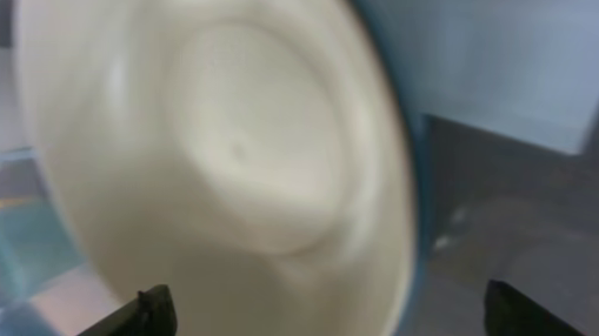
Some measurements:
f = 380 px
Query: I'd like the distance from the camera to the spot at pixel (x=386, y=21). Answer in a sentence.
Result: From where the picture was taken, the spot at pixel (x=386, y=21) is about 14.6 cm away.
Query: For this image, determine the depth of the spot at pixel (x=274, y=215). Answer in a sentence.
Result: In camera coordinates, the spot at pixel (x=274, y=215) has a depth of 18.9 cm.
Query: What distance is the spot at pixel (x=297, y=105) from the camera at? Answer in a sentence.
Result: Seen from the camera, the spot at pixel (x=297, y=105) lies at a depth of 16.3 cm.
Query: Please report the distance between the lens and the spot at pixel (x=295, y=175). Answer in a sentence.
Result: From the viewpoint of this photo, the spot at pixel (x=295, y=175) is 17.4 cm away.
